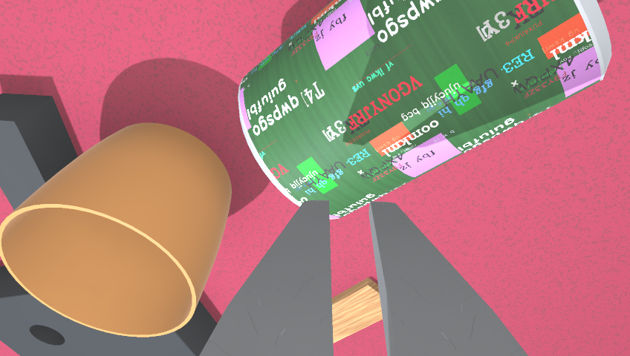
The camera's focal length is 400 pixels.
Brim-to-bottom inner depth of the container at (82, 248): 72 millimeters
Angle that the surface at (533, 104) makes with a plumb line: 56 degrees
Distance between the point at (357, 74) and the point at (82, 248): 196 millimeters
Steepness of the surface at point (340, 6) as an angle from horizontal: 75 degrees
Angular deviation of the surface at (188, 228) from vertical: 1 degree
